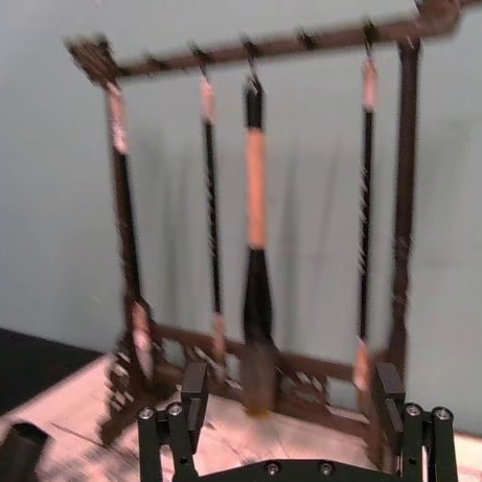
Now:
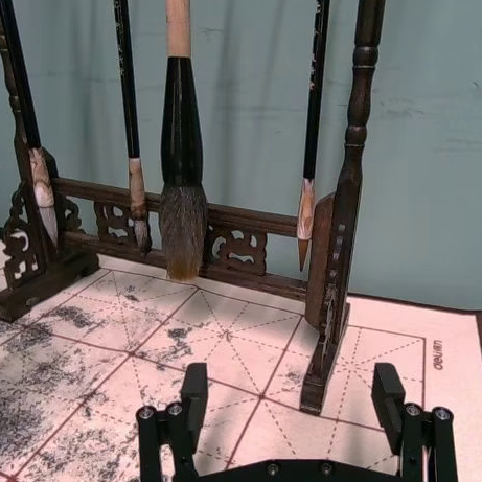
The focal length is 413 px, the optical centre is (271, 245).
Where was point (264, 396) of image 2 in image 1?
out of view
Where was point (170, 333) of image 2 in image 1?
hidden
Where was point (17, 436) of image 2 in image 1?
out of view
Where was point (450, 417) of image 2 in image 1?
on the gripper
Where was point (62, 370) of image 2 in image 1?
out of view
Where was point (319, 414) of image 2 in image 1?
out of view
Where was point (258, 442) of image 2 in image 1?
out of view
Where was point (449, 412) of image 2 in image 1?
on the gripper
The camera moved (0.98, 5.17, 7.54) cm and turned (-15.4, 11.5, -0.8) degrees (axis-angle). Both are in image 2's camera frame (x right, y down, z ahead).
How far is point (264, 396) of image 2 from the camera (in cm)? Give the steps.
Match in image 1: out of view, so can't triangulate
Depth ≈ 26.7 cm
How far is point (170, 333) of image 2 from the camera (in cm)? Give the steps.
Match in image 1: hidden, so can't triangulate
Depth ≈ 32.2 cm
